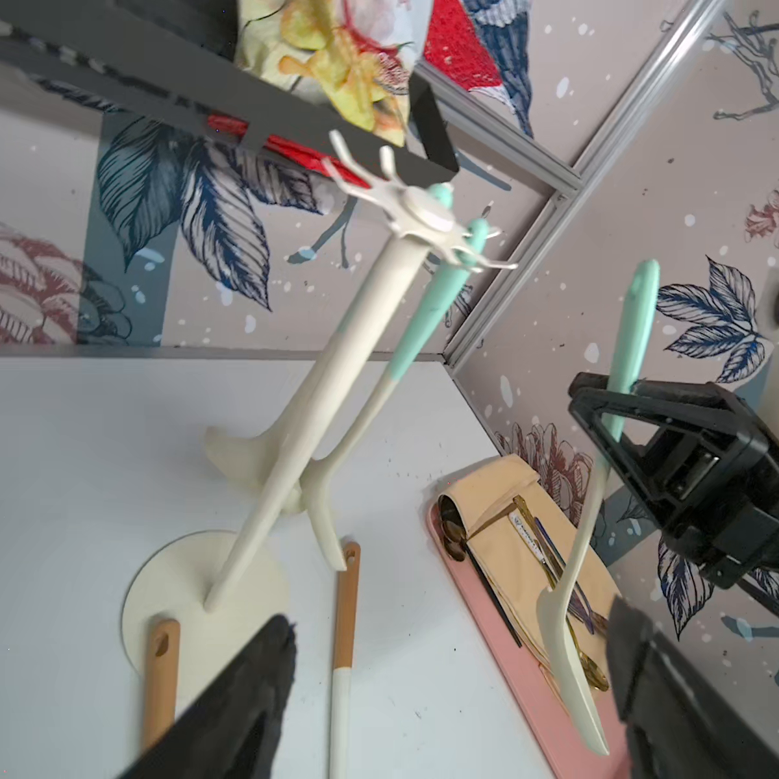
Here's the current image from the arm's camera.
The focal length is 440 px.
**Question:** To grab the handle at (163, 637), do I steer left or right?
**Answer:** Left.

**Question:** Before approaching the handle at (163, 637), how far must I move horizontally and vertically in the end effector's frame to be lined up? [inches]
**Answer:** Left by 9.3in; down by 9.8in.

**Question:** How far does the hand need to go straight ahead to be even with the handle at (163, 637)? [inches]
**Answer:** Around 6.7in.

